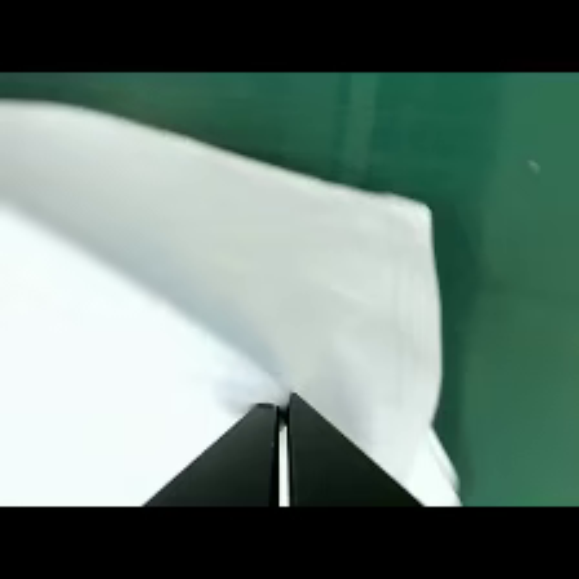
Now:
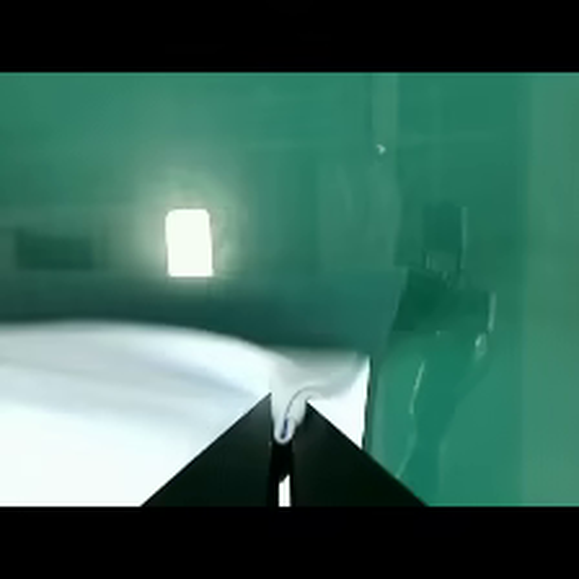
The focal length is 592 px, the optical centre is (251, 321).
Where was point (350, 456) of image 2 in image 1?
on the gripper
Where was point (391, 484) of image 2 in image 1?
on the gripper
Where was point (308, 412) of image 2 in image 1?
on the gripper
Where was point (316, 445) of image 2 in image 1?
on the gripper
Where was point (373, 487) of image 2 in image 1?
on the gripper
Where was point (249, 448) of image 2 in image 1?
on the gripper
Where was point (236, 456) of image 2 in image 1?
on the gripper
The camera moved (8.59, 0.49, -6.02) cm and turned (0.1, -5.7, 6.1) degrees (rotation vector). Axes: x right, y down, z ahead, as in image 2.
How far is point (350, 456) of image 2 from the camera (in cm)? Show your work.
Same point in image 1: it moves with the camera, so can't triangulate
Depth by eye ~ 12.2 cm
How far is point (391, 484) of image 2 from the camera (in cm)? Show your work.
Same point in image 1: it moves with the camera, so can't triangulate
Depth by eye ~ 10.9 cm
